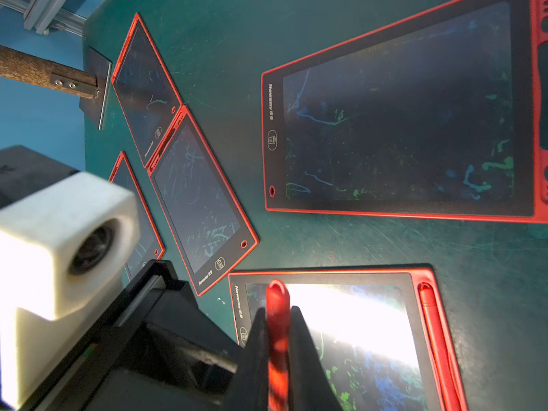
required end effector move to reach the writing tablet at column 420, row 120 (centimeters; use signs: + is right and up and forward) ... 11, 6, 12
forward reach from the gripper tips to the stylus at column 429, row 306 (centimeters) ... 6
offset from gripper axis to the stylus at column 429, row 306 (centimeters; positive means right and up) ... 11, -6
